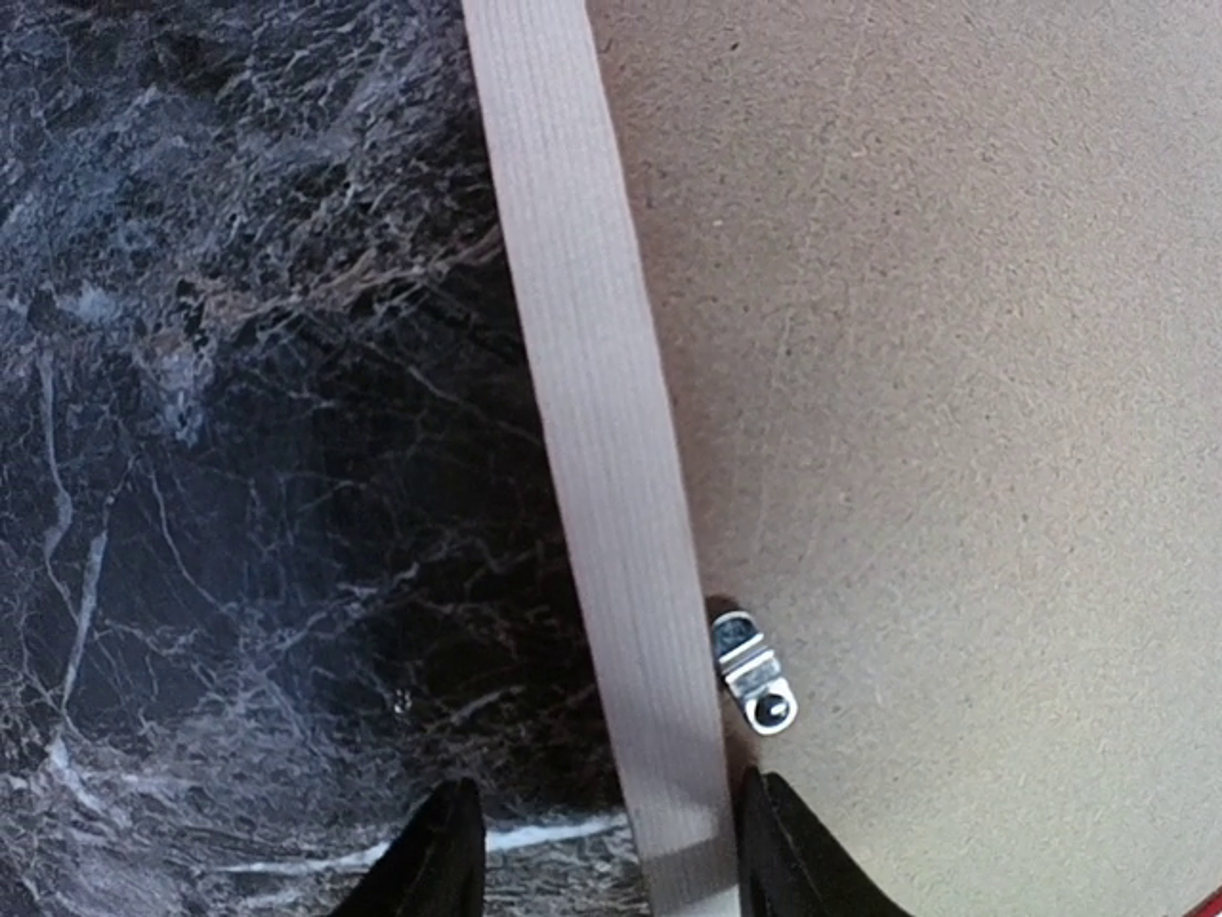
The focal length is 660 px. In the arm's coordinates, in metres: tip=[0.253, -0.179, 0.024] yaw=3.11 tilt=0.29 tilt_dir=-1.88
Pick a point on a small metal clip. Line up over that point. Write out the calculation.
Small metal clip: pixel (749, 667)
Spot straight below the gripper: (603, 763)
Gap right in the image: about 0.024 m
Gap up in the image: about 0.020 m
Image right, in the arm's axes = (cos(yaw), sin(yaw)) = (cos(3.11), sin(3.11)) = (-1.000, 0.032)
Image up, in the arm's axes = (-sin(yaw), cos(yaw)) = (-0.032, -1.000)
Move = gap right * image right + gap up * image up = 0.024 * (-1.000, 0.032) + 0.020 * (-0.032, -1.000) = (-0.025, -0.019) m
Target = tip + move = (0.253, -0.179) + (-0.025, -0.019) = (0.228, -0.198) m
Length of the move = sqrt((-0.025)^2 + (-0.019)^2) = 0.031 m
Lined up before the move (within 0.02 m)? 0.031 >= 0.02, so no
